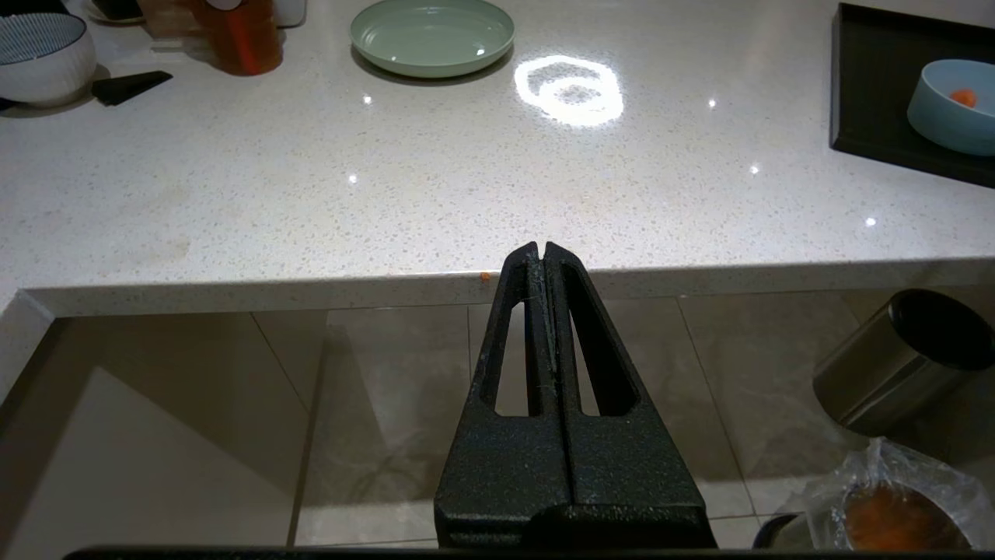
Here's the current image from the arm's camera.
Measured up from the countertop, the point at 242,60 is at 2 centimeters.
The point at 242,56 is 2 centimeters above the countertop.
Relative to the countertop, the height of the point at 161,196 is 0 centimeters.
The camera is 30 centimeters above the countertop.
